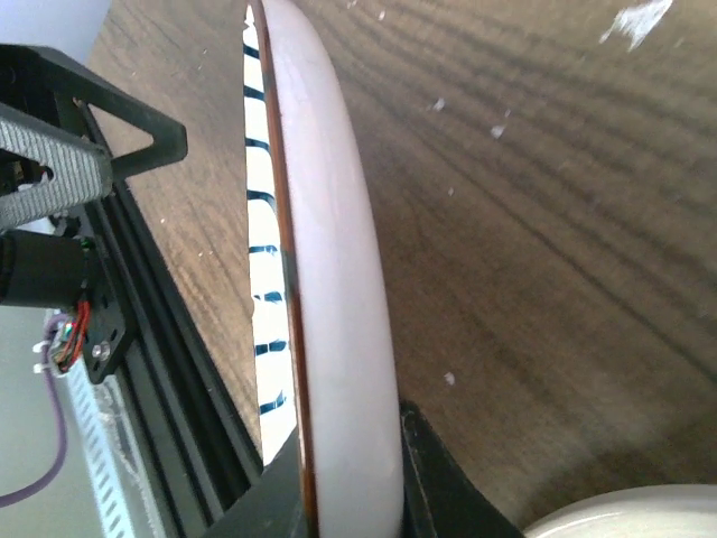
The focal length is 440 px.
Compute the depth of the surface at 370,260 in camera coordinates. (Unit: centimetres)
6.6 cm.
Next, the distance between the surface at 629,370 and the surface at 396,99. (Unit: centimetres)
Best guess: 15.3 cm.
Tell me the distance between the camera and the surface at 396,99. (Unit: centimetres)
About 21.3 cm from the camera.
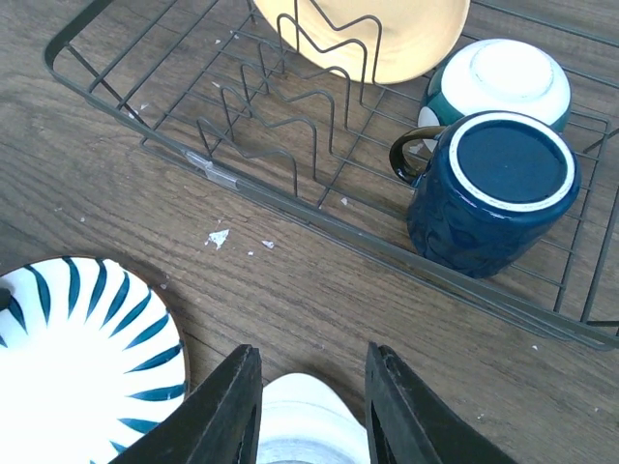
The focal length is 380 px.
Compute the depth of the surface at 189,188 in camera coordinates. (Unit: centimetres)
33.6 cm.
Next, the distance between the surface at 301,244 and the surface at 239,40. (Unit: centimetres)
Best guess: 24.5 cm.
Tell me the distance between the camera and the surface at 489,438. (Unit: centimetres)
About 25.7 cm from the camera.
